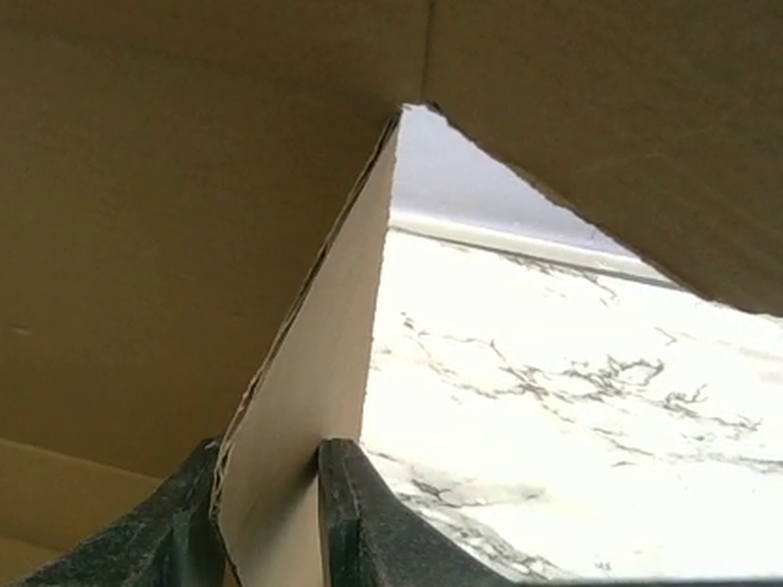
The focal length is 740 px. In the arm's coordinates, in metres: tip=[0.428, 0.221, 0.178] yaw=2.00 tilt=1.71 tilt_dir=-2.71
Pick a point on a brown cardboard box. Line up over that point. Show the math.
Brown cardboard box: pixel (149, 160)
Going straight down, the gripper lands at: (272, 451)
Gap right in the image ≈ -0.027 m
Gap up in the image ≈ 0.046 m
Image right, in the arm's axes = (cos(yaw), sin(yaw)) = (cos(2.00), sin(2.00)) = (-0.416, 0.909)
Image up, in the arm's axes = (-sin(yaw), cos(yaw)) = (-0.909, -0.416)
Move = gap right · image right + gap up · image up = -0.027 · (-0.416, 0.909) + 0.046 · (-0.909, -0.416) = (-0.031, -0.044) m
Goal = tip + move = (0.428, 0.221) + (-0.031, -0.044) = (0.397, 0.177) m
Distance to move = √((-0.031)² + (-0.044)²) = 0.054 m
Lined up before moving (within 0.02 m)? 0.054 ≥ 0.02, so no
